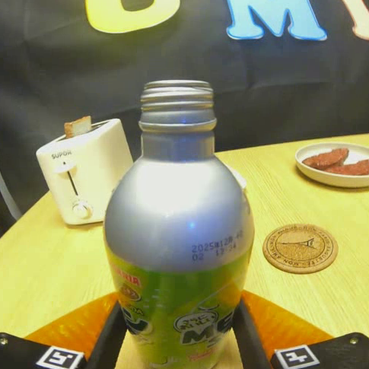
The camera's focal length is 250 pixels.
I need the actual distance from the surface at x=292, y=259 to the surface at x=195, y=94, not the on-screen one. 0.224 meters
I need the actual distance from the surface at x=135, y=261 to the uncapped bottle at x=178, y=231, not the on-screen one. 0.021 meters
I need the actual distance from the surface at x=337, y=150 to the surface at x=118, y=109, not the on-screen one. 0.538 meters
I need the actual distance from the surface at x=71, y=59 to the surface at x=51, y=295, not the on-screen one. 0.643 meters
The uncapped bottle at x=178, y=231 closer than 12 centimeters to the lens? yes
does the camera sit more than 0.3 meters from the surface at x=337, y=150 yes
